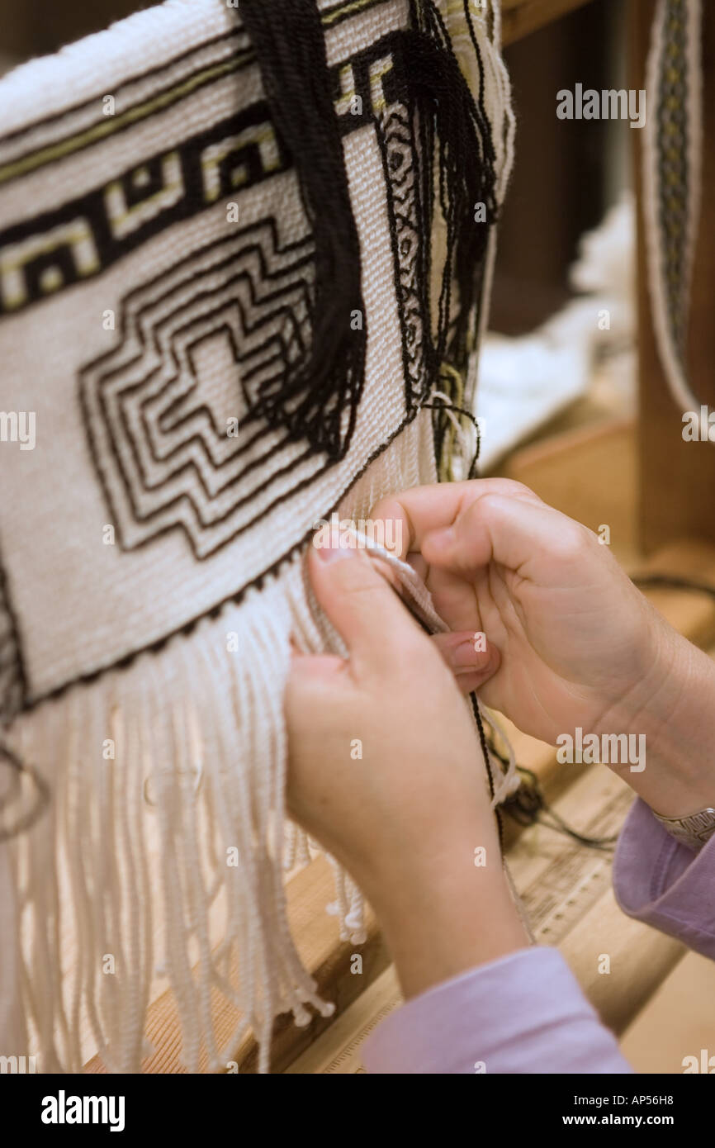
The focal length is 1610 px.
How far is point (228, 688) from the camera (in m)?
0.665
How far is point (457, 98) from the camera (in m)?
0.787
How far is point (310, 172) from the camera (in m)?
0.687
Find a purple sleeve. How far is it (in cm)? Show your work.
Location: (498, 1024)
Opposite edges: (367, 1041), (594, 1015)
Apparent span = √((594 - 367)² + (1041 - 1015)²) = 228 px
Physical span ≈ 9.5 cm
Depth = focal length × physical span / apparent span = 1610 × 9.5 / 228 = 67.1 cm
